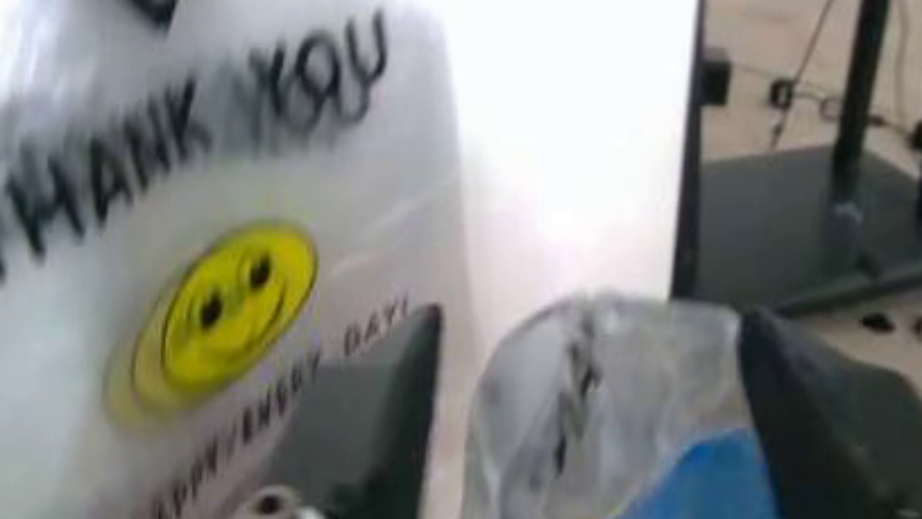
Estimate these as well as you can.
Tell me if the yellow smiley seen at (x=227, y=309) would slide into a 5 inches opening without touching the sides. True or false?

true

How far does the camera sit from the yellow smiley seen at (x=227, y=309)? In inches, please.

about 16.7 inches

